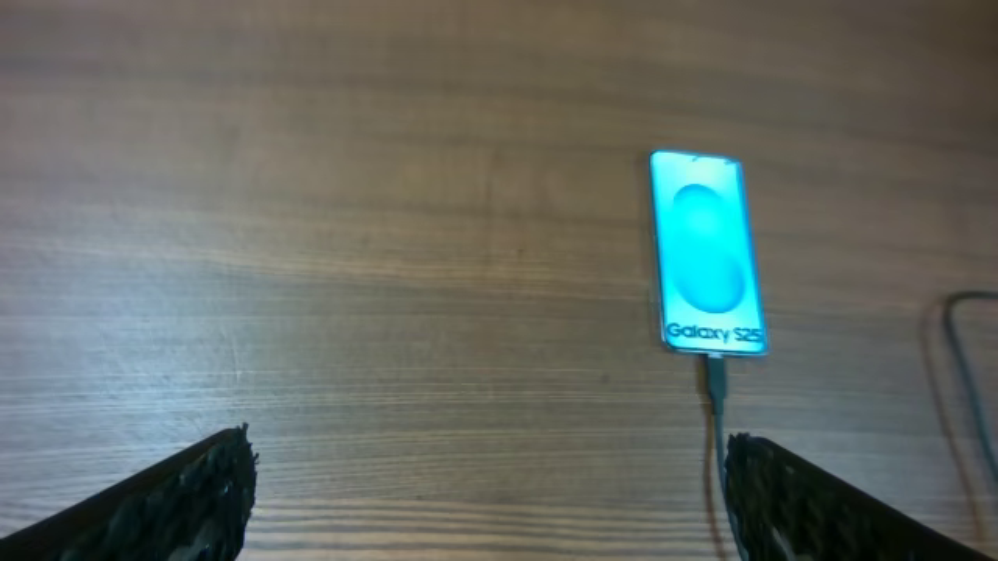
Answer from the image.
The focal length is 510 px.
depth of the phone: 13.1 inches
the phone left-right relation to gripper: Right
